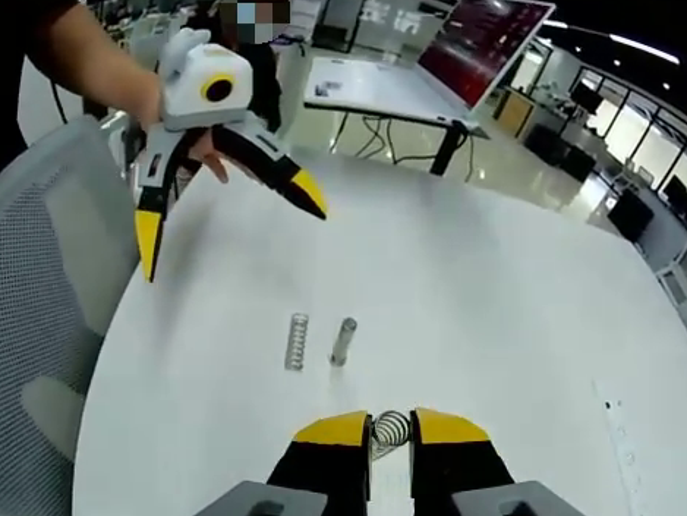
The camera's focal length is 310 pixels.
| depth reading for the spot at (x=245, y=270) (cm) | 32.2 |
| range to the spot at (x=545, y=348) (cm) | 32.0 |
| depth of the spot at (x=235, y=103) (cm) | 22.3 |
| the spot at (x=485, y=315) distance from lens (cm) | 34.1 |
